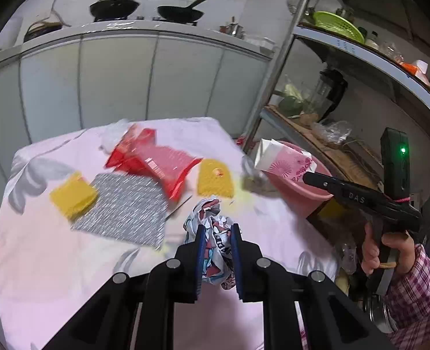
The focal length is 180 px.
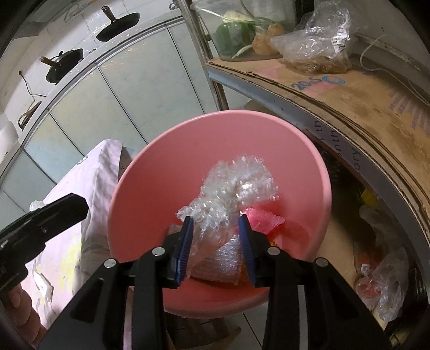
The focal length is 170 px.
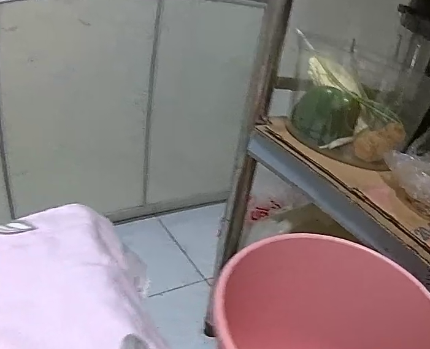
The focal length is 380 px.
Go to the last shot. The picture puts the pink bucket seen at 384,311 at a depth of 14.0 inches.
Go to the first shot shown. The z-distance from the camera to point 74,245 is 6.1 inches.
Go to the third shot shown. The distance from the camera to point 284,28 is 21.2 inches.
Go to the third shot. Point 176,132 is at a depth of 43.3 inches.
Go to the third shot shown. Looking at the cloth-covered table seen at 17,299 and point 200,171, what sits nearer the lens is the cloth-covered table seen at 17,299.
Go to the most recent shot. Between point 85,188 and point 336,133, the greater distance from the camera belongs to point 85,188.
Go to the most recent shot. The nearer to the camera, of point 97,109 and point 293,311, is point 293,311.
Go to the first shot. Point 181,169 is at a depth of 8.3 inches.
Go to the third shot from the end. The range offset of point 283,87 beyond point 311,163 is 14.4 inches.
